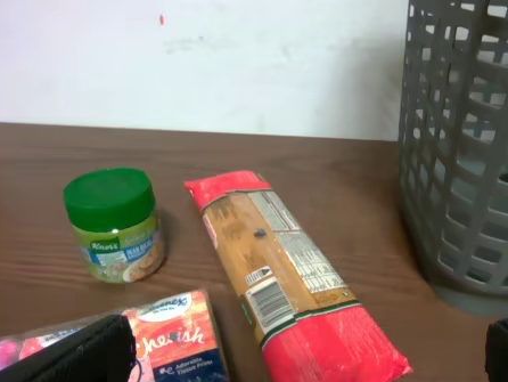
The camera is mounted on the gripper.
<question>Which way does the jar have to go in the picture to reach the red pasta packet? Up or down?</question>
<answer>down</answer>
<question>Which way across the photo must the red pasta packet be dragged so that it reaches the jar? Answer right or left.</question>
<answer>left</answer>
